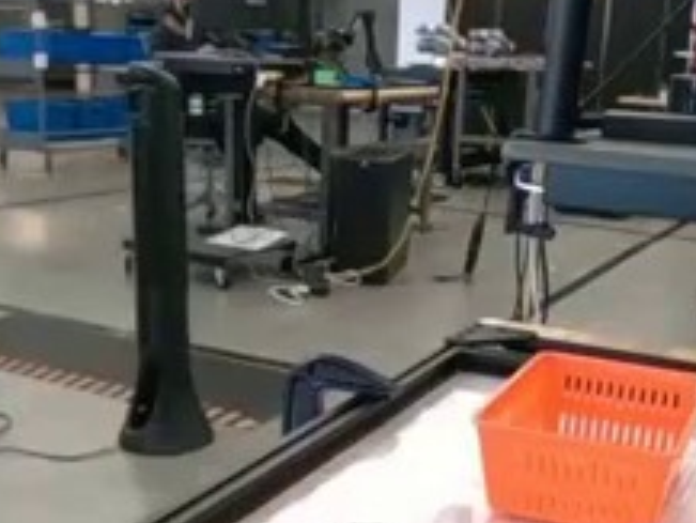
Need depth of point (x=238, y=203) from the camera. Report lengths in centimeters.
532.9

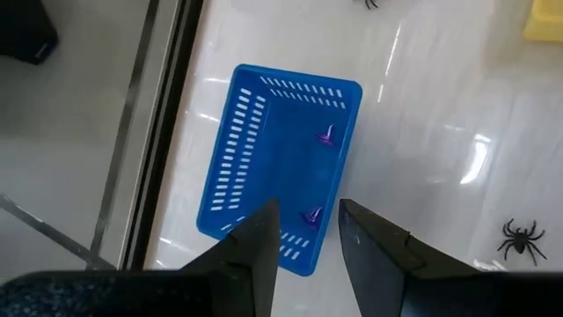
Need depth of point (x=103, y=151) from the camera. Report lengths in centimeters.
158.3

